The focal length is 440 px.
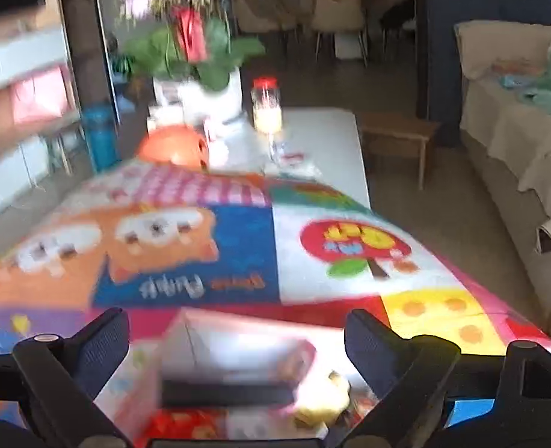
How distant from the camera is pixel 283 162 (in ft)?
3.380

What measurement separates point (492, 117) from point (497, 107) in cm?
5.2

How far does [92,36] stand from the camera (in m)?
2.510

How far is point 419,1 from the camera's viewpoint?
6.446 feet

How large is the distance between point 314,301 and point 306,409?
0.493 feet

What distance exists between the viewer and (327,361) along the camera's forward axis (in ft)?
0.942

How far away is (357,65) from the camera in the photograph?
3698mm

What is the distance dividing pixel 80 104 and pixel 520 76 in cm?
229.6

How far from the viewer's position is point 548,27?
60.64 inches

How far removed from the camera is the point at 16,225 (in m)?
1.698

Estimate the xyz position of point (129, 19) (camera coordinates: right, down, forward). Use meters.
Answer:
(-0.385, -0.549, 1.071)

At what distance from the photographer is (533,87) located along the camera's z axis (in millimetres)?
1232

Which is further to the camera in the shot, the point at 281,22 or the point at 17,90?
the point at 281,22

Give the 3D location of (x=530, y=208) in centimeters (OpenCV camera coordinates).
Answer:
(69.5, -3.4, 107.9)

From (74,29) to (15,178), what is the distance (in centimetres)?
105.9

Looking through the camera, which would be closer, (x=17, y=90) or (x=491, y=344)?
(x=491, y=344)

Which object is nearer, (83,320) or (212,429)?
(212,429)

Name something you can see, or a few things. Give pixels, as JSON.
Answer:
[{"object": "dark bar", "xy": [230, 392]}]
